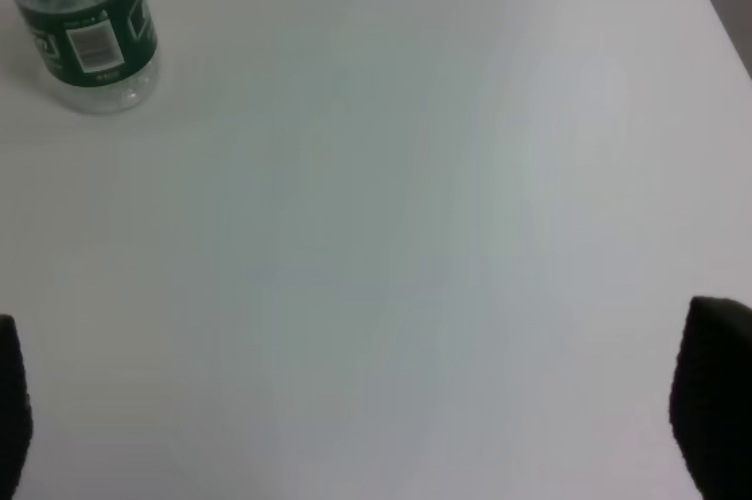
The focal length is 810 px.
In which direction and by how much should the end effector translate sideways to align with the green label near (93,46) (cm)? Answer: Left 11.8 cm.
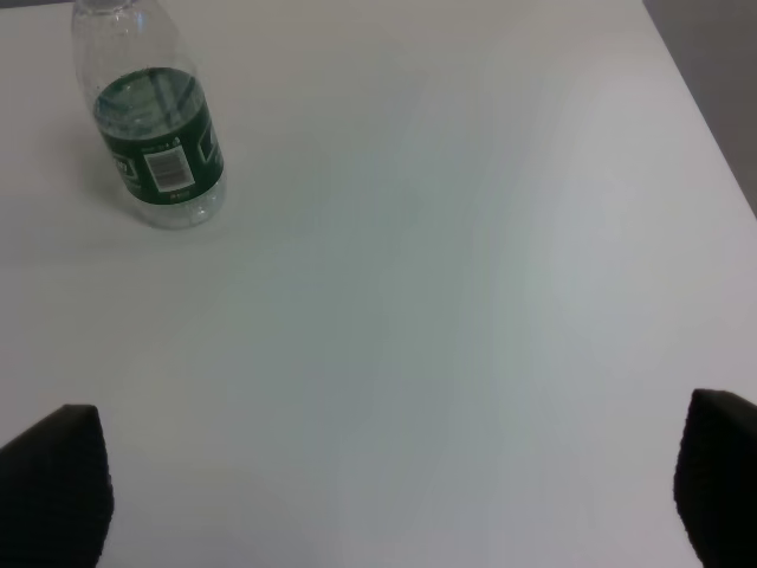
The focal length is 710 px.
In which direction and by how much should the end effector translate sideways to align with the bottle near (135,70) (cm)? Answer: Left 12.2 cm.
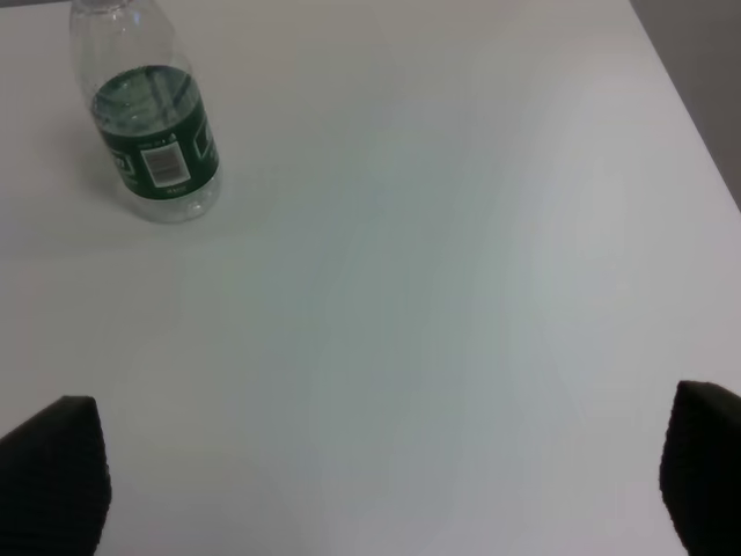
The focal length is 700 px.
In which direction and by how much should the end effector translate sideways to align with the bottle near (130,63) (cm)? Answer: Left 12.3 cm.
